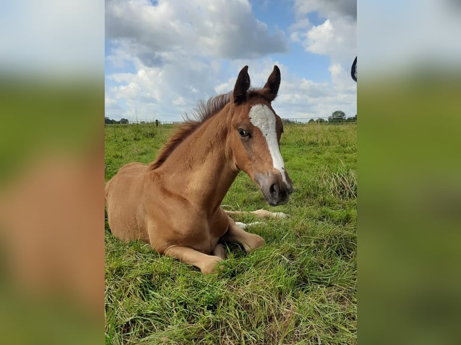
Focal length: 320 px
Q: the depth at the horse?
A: 1.29 m
